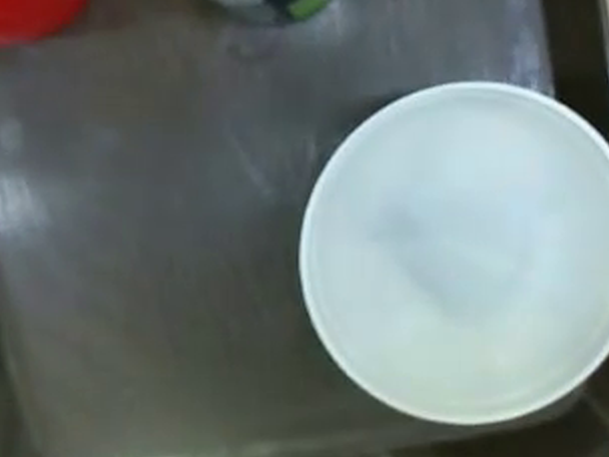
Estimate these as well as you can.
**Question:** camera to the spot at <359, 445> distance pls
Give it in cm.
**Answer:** About 29.5 cm.

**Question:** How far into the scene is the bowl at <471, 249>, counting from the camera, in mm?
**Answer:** About 264 mm.

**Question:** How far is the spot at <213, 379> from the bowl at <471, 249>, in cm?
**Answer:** About 11.9 cm.

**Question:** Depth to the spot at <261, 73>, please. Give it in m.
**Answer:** About 0.275 m.

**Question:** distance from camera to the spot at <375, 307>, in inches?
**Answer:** About 10.2 in.

